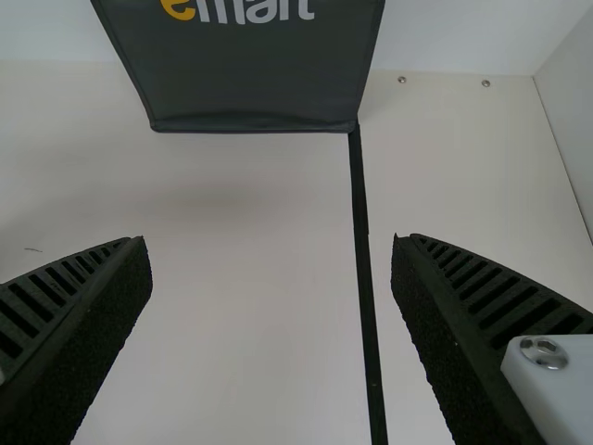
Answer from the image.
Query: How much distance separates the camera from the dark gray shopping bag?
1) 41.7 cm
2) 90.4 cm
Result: 1
